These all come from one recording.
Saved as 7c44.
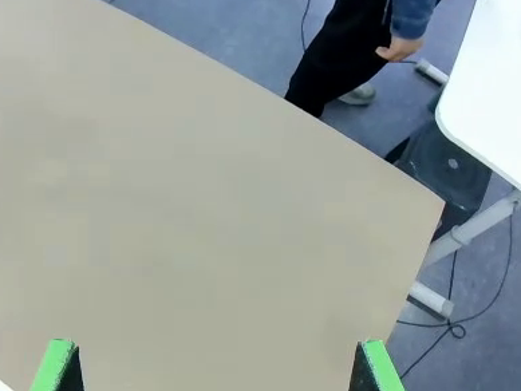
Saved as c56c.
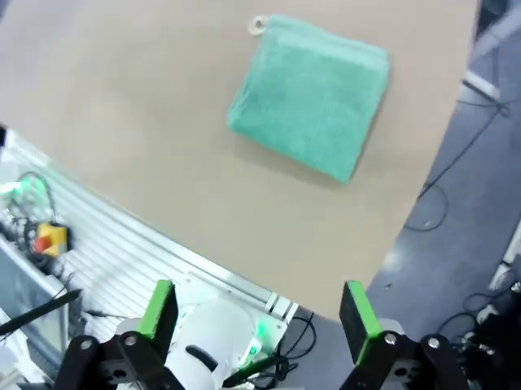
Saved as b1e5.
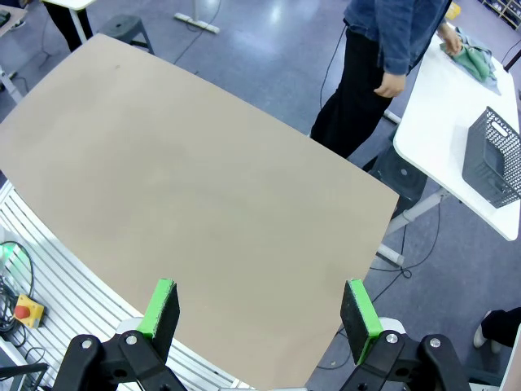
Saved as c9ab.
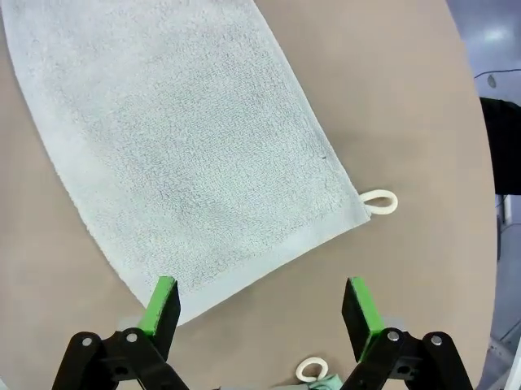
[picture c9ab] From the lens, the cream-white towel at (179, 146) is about 0.19m away.
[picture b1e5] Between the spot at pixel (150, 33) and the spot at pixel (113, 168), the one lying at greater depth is the spot at pixel (150, 33).
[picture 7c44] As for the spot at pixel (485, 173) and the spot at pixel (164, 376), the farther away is the spot at pixel (485, 173).
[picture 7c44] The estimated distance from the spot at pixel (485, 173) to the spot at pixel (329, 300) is 0.97m.
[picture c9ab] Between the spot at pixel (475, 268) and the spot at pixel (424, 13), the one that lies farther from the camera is the spot at pixel (475, 268).
